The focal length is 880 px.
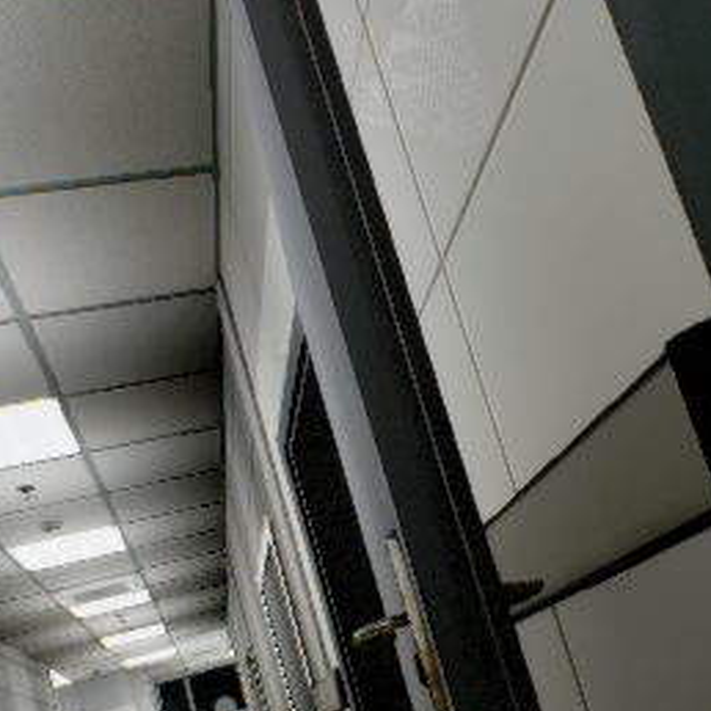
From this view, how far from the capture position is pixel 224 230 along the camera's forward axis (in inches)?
173

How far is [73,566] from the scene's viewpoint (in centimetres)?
918

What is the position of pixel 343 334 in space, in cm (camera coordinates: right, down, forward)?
(-1, -1, 104)

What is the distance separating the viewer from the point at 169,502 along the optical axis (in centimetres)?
812

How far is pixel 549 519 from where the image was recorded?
1225 mm

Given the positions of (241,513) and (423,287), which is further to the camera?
(241,513)

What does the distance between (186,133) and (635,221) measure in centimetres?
308

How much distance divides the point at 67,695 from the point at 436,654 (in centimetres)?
1841

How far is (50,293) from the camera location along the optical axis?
4615mm

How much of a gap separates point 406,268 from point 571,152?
729 mm

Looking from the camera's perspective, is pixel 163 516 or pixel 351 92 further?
pixel 163 516

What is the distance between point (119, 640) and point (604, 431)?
14.3m

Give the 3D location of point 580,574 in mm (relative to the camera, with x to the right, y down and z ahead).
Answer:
(309, 301, 1153)

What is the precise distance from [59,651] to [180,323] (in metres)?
10.1

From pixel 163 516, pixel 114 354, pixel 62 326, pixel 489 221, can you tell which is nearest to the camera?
pixel 489 221

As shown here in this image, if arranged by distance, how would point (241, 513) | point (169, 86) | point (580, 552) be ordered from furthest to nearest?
point (241, 513), point (169, 86), point (580, 552)

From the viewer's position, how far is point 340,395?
1472mm

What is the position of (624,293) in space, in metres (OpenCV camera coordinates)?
(0.32, -0.07, 1.05)

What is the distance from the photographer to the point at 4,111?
352 cm

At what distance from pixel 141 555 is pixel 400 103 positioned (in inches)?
338

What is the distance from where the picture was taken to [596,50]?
3.43 ft

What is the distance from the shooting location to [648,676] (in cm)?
110
